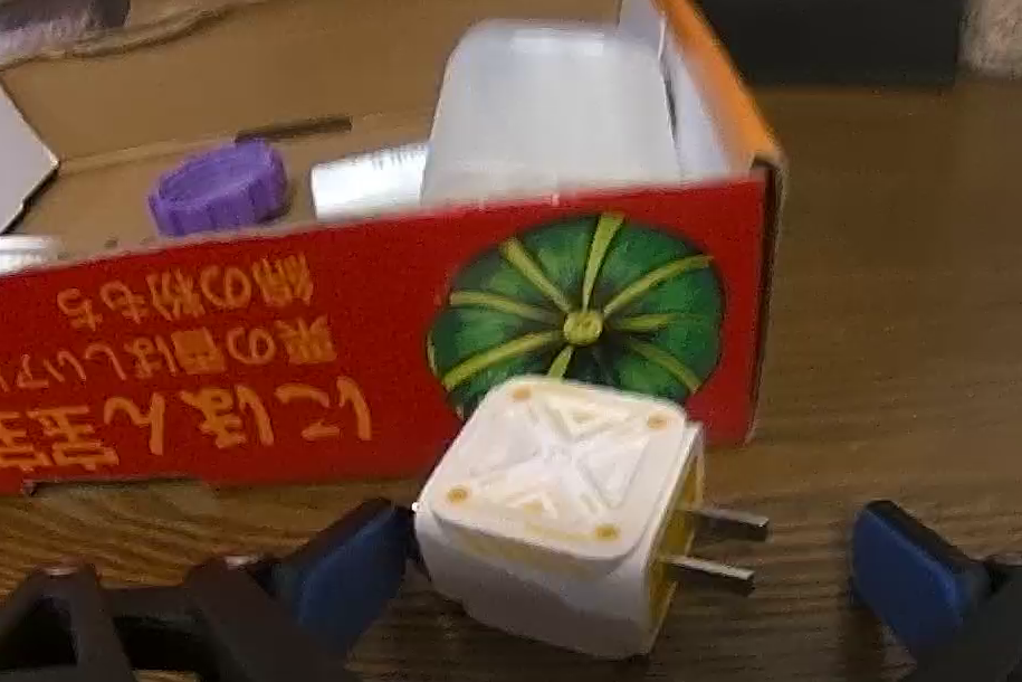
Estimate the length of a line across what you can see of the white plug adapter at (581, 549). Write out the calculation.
True size ≈ 4.9 cm
Edges: (558, 645), (621, 392)
Size in pixels = √((621 − 558)² + (645 − 392)²) = 261 px
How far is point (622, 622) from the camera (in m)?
0.14
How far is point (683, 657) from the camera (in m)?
0.15
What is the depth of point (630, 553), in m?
0.13
